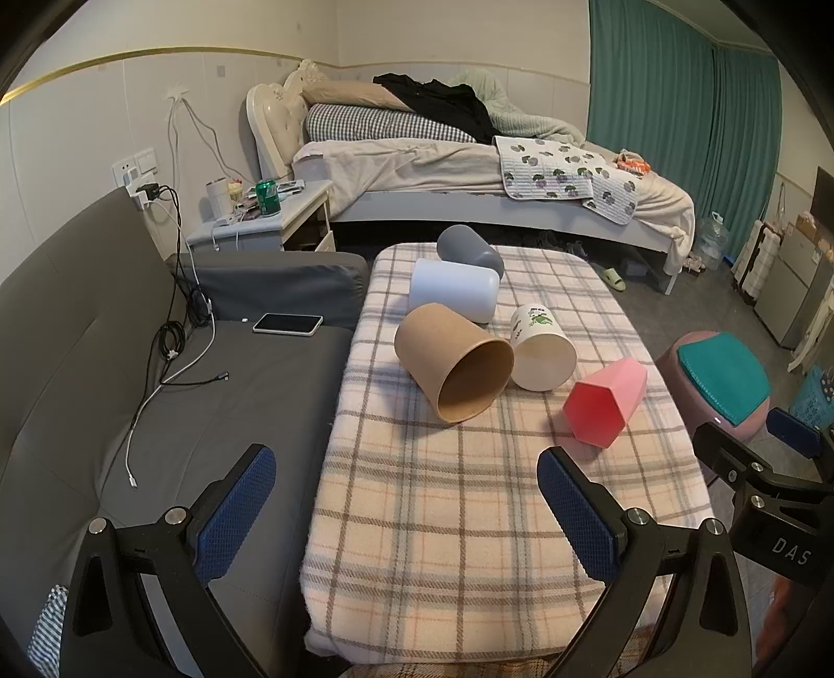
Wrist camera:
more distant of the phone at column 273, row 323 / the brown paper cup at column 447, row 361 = phone
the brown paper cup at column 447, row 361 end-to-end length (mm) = 116
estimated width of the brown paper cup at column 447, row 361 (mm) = 73
